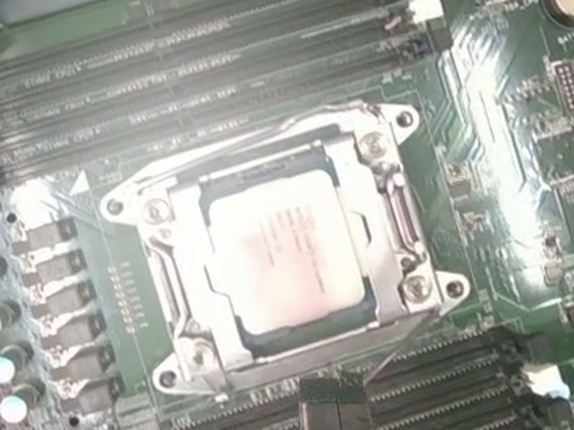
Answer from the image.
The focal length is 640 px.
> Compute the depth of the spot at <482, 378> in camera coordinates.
7.9 inches
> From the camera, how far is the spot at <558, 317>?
8.1 inches
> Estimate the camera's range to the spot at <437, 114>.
7.8 inches
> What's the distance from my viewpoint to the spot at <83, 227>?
7.8 inches
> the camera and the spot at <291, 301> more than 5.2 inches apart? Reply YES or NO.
YES
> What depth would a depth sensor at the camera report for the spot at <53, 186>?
7.8 inches
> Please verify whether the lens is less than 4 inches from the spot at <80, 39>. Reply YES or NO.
NO
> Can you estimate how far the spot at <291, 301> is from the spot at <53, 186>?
3.2 inches
